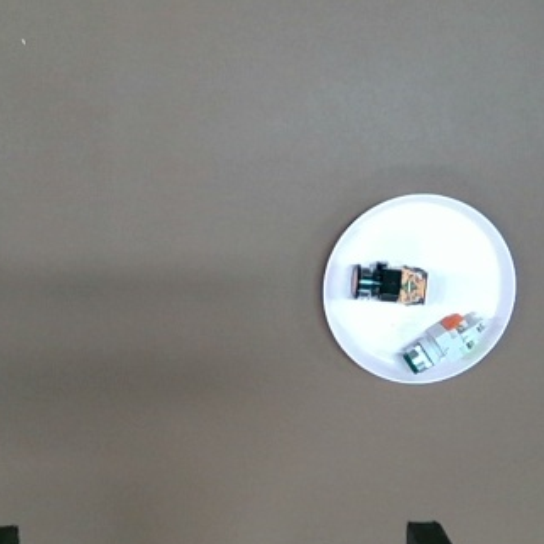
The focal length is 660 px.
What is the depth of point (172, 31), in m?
0.610
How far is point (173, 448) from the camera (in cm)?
68.2
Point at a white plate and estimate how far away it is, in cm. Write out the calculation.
Pixel: (439, 234)
Opposite edges: (324, 289), (514, 289)
Span in pixels = 514 − 324 = 190 px
Physical span ≈ 18.3 cm
Distance from the camera = focal length × physical span / span in pixels = 660 × 18.3 / 190 = 63.6 cm
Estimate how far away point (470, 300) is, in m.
0.640
